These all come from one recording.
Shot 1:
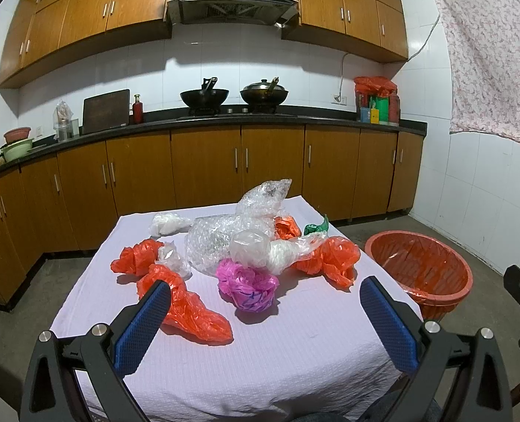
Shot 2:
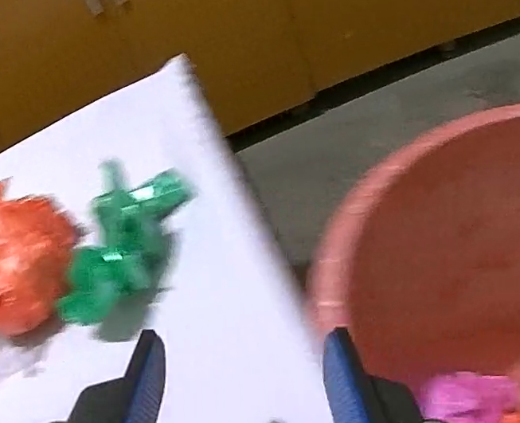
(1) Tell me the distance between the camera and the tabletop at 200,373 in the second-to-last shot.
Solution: About 0.21 metres.
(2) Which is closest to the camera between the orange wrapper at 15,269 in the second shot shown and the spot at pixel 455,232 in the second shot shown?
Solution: The orange wrapper at 15,269 in the second shot shown.
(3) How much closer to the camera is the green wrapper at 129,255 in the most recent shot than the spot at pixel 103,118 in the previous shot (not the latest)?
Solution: 1.09 metres.
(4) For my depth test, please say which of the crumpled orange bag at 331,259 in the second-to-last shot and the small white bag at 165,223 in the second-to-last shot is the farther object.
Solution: The small white bag.
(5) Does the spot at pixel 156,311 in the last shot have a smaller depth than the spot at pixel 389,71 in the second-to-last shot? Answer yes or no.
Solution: Yes.
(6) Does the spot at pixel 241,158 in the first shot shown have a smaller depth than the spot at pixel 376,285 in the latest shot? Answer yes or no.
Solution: No.
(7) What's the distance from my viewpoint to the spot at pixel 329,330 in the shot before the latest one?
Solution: About 0.27 metres.
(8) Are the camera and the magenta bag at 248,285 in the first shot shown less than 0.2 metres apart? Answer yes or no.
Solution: No.
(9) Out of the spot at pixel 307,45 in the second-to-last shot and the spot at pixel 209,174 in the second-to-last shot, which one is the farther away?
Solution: The spot at pixel 307,45 in the second-to-last shot.
